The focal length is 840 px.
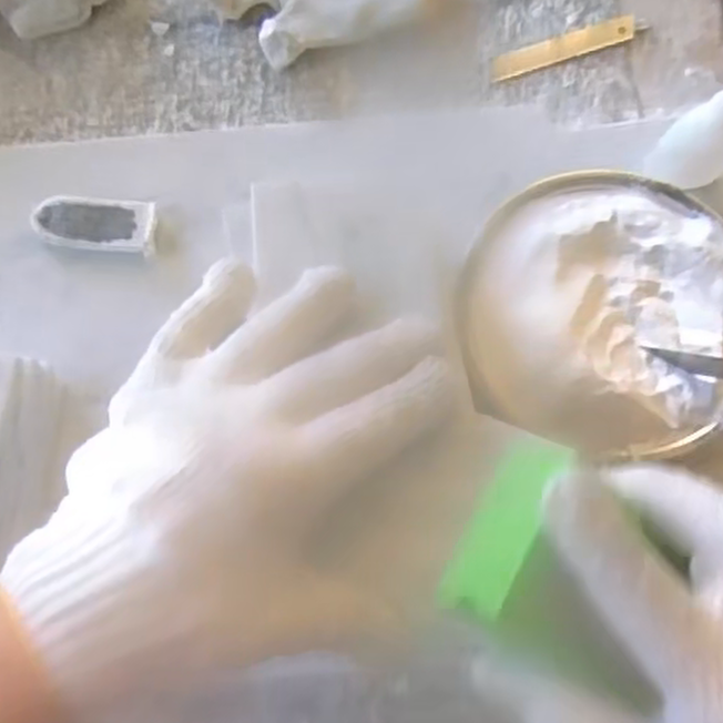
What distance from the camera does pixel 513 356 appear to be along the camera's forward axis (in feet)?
1.317

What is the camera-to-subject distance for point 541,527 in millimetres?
258

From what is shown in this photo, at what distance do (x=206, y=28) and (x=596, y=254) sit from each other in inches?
11.45

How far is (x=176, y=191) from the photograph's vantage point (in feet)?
1.592

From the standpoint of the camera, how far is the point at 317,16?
514 mm

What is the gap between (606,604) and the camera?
0.832 ft

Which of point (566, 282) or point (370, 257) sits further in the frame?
point (566, 282)

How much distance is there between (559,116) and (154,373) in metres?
0.312

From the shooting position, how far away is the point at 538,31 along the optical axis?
0.514 m

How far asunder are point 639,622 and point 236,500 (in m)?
0.126

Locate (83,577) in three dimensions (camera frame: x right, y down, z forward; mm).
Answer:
(-85, 65, 263)

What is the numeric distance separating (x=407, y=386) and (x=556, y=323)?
129mm

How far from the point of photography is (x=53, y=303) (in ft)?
1.542

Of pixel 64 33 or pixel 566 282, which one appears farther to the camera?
pixel 64 33

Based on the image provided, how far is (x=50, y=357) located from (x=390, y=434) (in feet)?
0.838

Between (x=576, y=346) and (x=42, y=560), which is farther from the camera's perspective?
(x=576, y=346)

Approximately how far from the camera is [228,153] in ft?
1.639

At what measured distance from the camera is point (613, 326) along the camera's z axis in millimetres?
407

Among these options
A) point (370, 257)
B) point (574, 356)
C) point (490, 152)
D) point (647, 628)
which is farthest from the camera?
point (490, 152)

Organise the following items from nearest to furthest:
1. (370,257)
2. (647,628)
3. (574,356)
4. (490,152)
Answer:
(647,628)
(370,257)
(574,356)
(490,152)

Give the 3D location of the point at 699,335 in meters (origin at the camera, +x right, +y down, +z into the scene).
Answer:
(0.164, -0.013, 0.408)

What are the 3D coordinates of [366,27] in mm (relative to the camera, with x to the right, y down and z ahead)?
(3, -211, 515)
